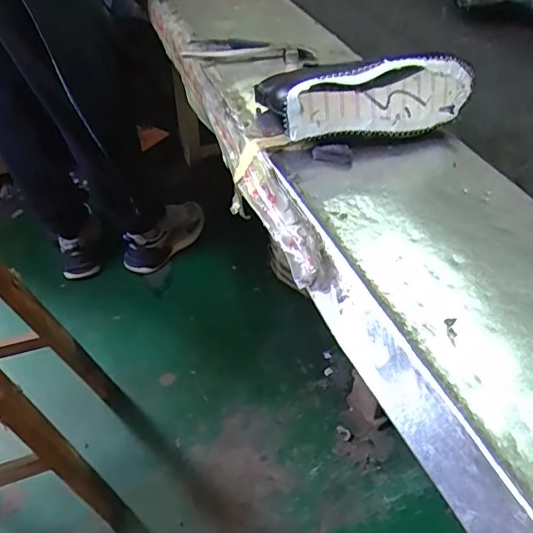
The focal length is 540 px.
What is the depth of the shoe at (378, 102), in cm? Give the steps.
Edge pixels: (254, 99), (474, 77)
True span parallel to the image plane ≈ 26.9 cm
Span in pixels = √((474 - 254)² + (99 - 77)²) = 221 px
Distance = focal length · true span / span in pixels = 540 · 26.9 / 221 = 65.7 cm
